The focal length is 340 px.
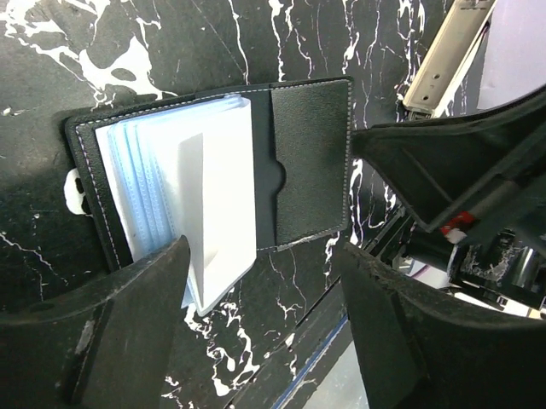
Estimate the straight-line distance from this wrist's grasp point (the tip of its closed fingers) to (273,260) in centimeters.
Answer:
9.8

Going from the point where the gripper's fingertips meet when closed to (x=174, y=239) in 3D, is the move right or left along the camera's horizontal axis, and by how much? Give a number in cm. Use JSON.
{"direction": "left", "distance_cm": 4.1}

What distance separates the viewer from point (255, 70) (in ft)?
0.594

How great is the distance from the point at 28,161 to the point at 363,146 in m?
0.186

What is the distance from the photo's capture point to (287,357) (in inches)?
12.10

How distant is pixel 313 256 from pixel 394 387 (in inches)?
7.76

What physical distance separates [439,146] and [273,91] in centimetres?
10.2

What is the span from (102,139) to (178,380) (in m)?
0.159

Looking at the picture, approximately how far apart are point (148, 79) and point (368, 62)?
182 mm

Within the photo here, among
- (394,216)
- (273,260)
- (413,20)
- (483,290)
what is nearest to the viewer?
(273,260)

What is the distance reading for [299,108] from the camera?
0.186m

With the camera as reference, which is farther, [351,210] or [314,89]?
[351,210]

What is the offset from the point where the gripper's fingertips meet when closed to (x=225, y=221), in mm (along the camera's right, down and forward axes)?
(-18, -12, 11)

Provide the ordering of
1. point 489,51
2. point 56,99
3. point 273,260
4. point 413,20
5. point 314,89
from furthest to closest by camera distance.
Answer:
point 489,51, point 413,20, point 273,260, point 314,89, point 56,99

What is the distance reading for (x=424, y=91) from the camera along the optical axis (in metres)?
0.318

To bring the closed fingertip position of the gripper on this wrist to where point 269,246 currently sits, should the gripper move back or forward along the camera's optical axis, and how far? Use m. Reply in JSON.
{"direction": "forward", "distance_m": 0.064}

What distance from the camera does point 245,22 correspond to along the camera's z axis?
168 millimetres

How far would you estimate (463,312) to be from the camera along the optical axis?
0.242 feet

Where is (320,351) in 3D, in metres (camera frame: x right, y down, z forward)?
(0.057, 0.154, 0.354)

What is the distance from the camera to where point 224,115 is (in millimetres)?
149

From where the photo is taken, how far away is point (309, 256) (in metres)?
0.279

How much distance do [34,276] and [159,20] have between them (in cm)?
11.6

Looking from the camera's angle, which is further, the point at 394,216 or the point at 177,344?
the point at 394,216

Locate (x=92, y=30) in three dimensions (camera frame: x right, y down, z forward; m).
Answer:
(-0.064, -0.065, 0.121)

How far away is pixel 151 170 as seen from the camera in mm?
137

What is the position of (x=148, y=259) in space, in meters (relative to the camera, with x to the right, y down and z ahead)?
(-0.042, 0.018, 0.117)

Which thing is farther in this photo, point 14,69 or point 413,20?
point 413,20
